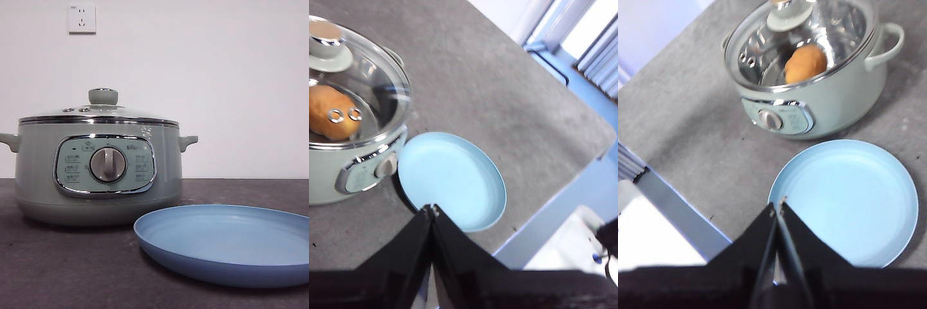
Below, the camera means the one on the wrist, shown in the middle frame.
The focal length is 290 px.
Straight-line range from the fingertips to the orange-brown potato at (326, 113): 28.6 cm.
